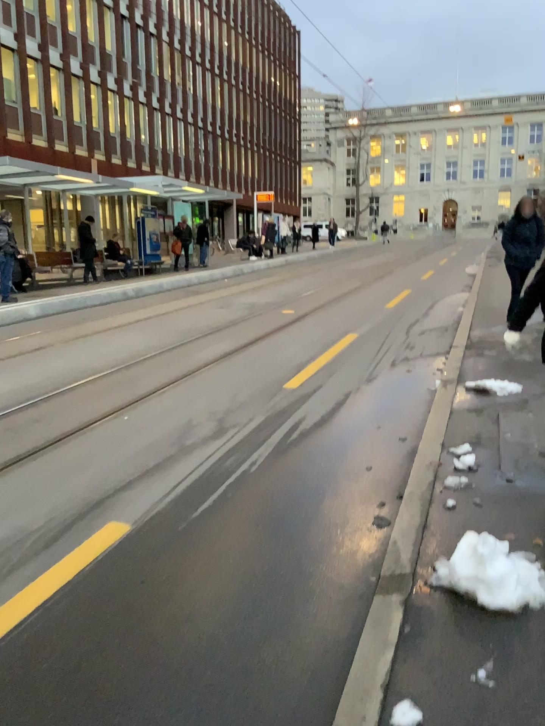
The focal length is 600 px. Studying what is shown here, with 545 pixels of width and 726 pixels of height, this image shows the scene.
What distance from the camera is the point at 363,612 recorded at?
2.40 metres

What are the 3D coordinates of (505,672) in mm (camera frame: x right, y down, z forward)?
(755, 1024, 1950)

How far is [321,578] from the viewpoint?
2.67m

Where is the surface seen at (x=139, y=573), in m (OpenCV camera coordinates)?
(-0.61, 1.00, 2.77)

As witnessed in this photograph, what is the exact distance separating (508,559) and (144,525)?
1.82 meters

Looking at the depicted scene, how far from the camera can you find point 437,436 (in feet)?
13.8

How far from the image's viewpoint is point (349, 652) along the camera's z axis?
219 cm

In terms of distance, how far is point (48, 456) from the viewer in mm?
4332

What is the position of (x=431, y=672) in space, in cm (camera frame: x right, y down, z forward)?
(52, 104, 197)

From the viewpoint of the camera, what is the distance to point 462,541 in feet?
8.23

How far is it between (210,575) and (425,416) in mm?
2588

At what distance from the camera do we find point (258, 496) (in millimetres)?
3539

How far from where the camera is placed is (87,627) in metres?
2.40

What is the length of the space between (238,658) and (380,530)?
1.10 m

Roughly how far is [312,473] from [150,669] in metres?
1.85

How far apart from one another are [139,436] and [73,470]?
2.53ft

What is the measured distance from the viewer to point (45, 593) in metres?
2.62
